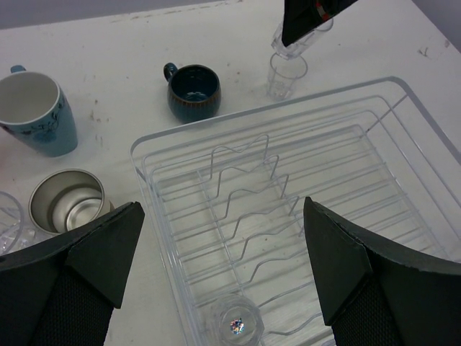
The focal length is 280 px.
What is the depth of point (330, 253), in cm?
11.4
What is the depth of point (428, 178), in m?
0.481
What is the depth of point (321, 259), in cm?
12.3
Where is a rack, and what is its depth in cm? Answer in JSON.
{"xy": [225, 192], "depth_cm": 42.1}
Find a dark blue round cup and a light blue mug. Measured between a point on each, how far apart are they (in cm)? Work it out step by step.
Dark blue round cup: at (194, 88), depth ~ 46.9 cm
Light blue mug: at (39, 97), depth ~ 35.9 cm
Difference in the image plane ~ 19.1 cm
Depth difference = 46.9 - 35.9 = 11.0 cm
Distance = sqrt(difference in the image plane**2 + depth difference**2) = sqrt(19.1**2 + 11.0**2) = 22.0 cm
